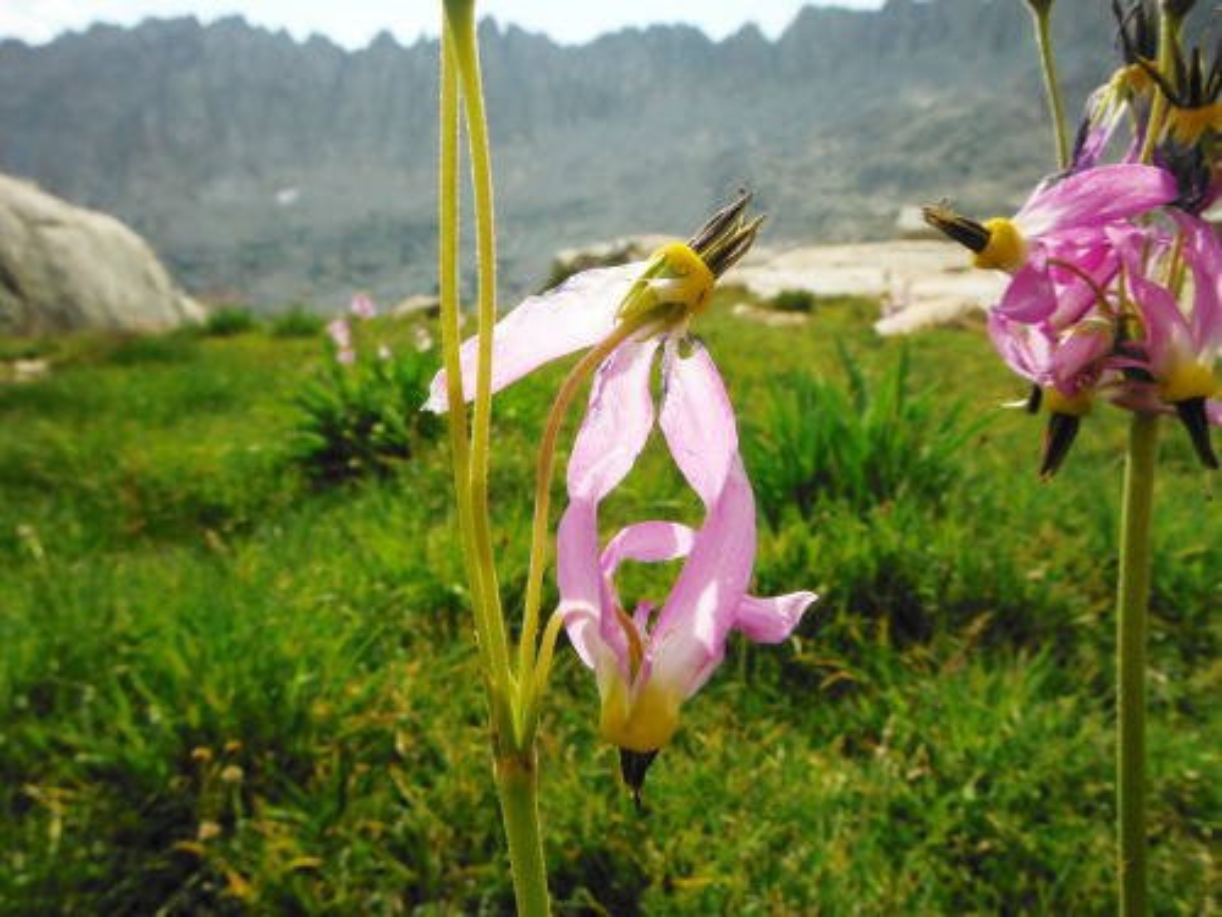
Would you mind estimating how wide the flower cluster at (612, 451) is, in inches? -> Somewhere near 1.0 in.
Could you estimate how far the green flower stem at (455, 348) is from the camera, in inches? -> It's 3.2 in away.
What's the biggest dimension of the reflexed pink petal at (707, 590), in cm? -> Around 1.8 cm, longest side.
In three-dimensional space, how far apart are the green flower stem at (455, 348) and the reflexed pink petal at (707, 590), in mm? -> It's about 26 mm.
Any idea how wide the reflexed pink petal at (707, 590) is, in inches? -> Best guess: 0.2 in.
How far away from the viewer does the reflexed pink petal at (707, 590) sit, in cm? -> Somewhere near 8.4 cm.
